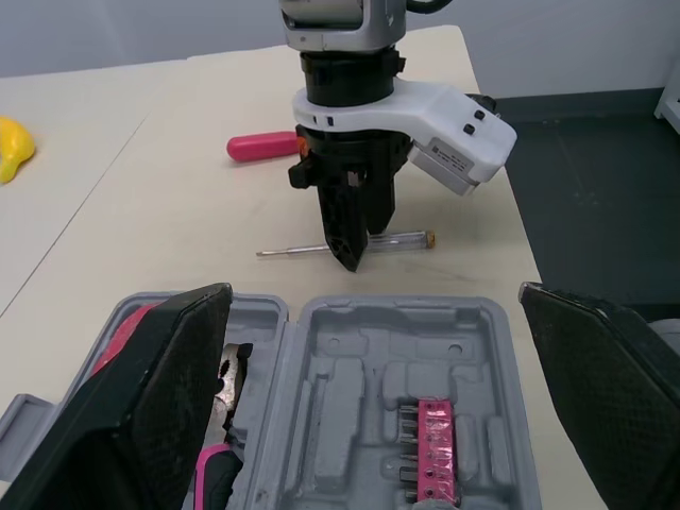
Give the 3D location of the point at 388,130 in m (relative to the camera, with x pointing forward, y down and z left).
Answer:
(0.212, -0.064, -0.023)

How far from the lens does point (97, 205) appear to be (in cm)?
38.2

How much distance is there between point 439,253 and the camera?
0.290 metres

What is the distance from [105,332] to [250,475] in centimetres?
13.4

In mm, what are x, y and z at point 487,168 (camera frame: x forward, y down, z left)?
(201, -42, -69)

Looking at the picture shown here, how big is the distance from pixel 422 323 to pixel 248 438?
0.365 ft

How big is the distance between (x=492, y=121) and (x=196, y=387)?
0.199 metres

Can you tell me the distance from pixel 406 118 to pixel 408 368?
0.417 ft

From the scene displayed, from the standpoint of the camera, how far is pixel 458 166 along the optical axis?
20.9 cm

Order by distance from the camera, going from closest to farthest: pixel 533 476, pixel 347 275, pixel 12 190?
pixel 533 476 < pixel 347 275 < pixel 12 190

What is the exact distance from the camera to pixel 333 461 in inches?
7.64

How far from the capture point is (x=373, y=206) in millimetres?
270

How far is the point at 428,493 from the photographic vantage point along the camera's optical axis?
0.180 m

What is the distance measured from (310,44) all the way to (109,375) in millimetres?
182

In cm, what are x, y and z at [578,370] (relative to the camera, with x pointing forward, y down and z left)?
(7.7, 2.1, -4.4)

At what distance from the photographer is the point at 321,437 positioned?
7.94 inches

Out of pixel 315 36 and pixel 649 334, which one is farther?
pixel 315 36

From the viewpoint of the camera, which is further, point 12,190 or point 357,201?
point 12,190

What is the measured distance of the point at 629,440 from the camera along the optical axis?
65 millimetres

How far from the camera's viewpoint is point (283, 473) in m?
0.190

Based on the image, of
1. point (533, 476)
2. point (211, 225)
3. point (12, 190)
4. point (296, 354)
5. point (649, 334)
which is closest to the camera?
point (649, 334)

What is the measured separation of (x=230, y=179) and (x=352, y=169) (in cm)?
18.2

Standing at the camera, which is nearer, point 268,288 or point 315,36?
point 315,36
